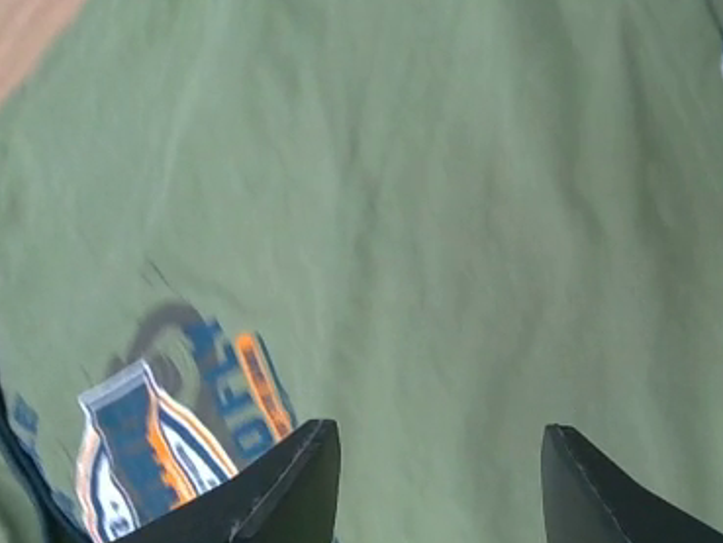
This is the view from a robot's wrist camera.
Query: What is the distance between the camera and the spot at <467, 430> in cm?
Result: 29.9 cm
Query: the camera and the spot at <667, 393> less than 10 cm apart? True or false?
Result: false
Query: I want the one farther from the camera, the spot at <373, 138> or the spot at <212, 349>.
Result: the spot at <212, 349>
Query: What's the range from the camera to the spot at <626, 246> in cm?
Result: 25.4 cm
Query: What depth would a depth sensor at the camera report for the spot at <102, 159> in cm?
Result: 42.4 cm
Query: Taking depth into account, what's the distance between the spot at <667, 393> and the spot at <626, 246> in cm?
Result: 5.2 cm
